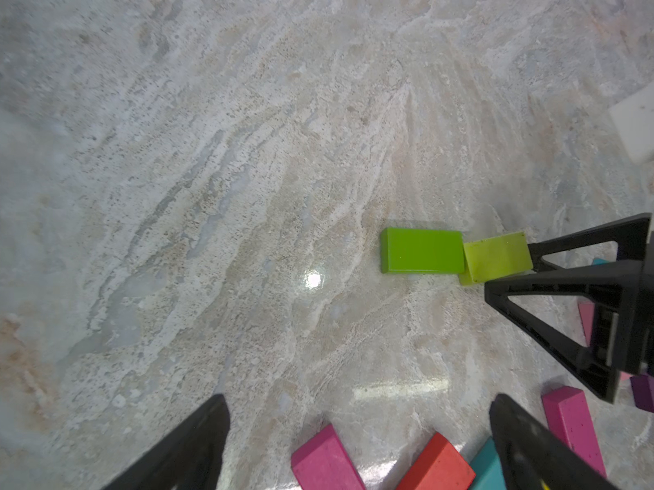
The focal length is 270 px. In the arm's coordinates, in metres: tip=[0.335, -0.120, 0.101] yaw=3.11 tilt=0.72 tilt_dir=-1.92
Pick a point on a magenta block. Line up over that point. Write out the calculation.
Magenta block: pixel (325, 462)
Where the gripper would land: (325, 361)
Offset right in the image ≈ -0.001 m
Offset up in the image ≈ -0.050 m
Image right, in the arm's axes = (cos(yaw), sin(yaw)) = (cos(3.11), sin(3.11)) = (-1.000, 0.032)
Image up, in the arm's axes = (-sin(yaw), cos(yaw)) = (-0.032, -1.000)
Move = offset right × image right + offset up × image up = -0.001 × (-1.000, 0.032) + (-0.050) × (-0.032, -1.000) = (0.003, 0.050) m
New position = tip + move = (0.335, -0.120) + (0.003, 0.050) = (0.338, -0.070) m
Distance to move = √(0.003² + 0.050²) = 0.050 m
Lined up before the move (within 0.02 m)? 0.050 ≥ 0.02, so no
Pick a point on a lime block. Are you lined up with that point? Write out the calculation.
Lime block: pixel (496, 260)
Where the gripper would land: (325, 361)
Offset right in the image ≈ 0.127 m
Offset up in the image ≈ 0.065 m
Image right, in the arm's axes = (cos(yaw), sin(yaw)) = (cos(3.11), sin(3.11)) = (-1.000, 0.032)
Image up, in the arm's axes = (-sin(yaw), cos(yaw)) = (-0.032, -1.000)
Move = offset right × image right + offset up × image up = 0.127 × (-1.000, 0.032) + 0.065 × (-0.032, -1.000) = (-0.129, -0.061) m
New position = tip + move = (0.335, -0.120) + (-0.129, -0.061) = (0.206, -0.181) m
Distance to move = √((-0.129)² + (-0.061)²) = 0.143 m
Lined up (within 0.02 m)? 0.143 ≥ 0.02, so no
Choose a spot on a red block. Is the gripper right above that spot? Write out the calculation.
Red block: pixel (435, 466)
Where the gripper would land: (325, 361)
Offset right in the image ≈ 0.069 m
Offset up in the image ≈ -0.060 m
Image right, in the arm's axes = (cos(yaw), sin(yaw)) = (cos(3.11), sin(3.11)) = (-1.000, 0.032)
Image up, in the arm's axes = (-sin(yaw), cos(yaw)) = (-0.032, -1.000)
Move = offset right × image right + offset up × image up = 0.069 × (-1.000, 0.032) + (-0.060) × (-0.032, -1.000) = (-0.067, 0.062) m
New position = tip + move = (0.335, -0.120) + (-0.067, 0.062) = (0.268, -0.058) m
Distance to move = √((-0.067)² + 0.062²) = 0.091 m
Lined up (within 0.02 m)? 0.091 ≥ 0.02, so no
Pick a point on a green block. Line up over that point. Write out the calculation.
Green block: pixel (421, 256)
Where the gripper would land: (325, 361)
Offset right in the image ≈ 0.063 m
Offset up in the image ≈ 0.065 m
Image right, in the arm's axes = (cos(yaw), sin(yaw)) = (cos(3.11), sin(3.11)) = (-1.000, 0.032)
Image up, in the arm's axes = (-sin(yaw), cos(yaw)) = (-0.032, -1.000)
Move = offset right × image right + offset up × image up = 0.063 × (-1.000, 0.032) + 0.065 × (-0.032, -1.000) = (-0.065, -0.063) m
New position = tip + move = (0.335, -0.120) + (-0.065, -0.063) = (0.270, -0.183) m
Distance to move = √((-0.065)² + (-0.063)²) = 0.091 m
Lined up before the move (within 0.02 m)? 0.091 ≥ 0.02, so no
